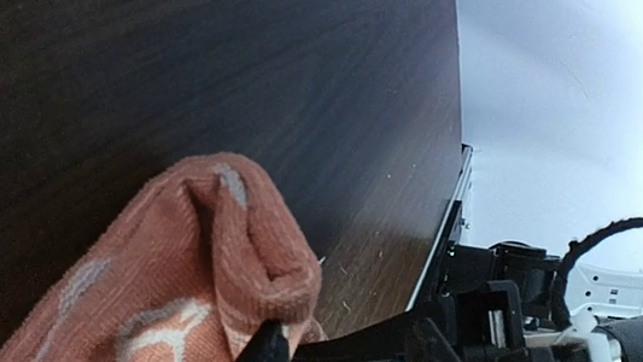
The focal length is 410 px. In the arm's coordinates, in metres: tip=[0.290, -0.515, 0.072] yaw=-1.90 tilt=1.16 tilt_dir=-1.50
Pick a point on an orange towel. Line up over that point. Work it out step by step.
Orange towel: at (206, 258)
Spot straight below the gripper: (215, 295)
Offset right in the picture ≈ -0.002 m
Offset up in the picture ≈ 0.013 m
Picture right, in the arm's axes = (cos(yaw), sin(yaw)) = (cos(-1.90), sin(-1.90)) = (-0.323, -0.946)
Picture up, in the arm's axes = (-sin(yaw), cos(yaw)) = (0.946, -0.323)
Move = offset right × picture right + offset up × picture up = -0.002 × (-0.323, -0.946) + 0.013 × (0.946, -0.323) = (0.013, -0.002) m
Target = tip + move = (0.290, -0.515) + (0.013, -0.002) = (0.303, -0.517) m
Length of the move = √(0.013² + (-0.002)²) = 0.013 m
Lined up before moving (within 0.02 m)? 0.013 < 0.02, so yes
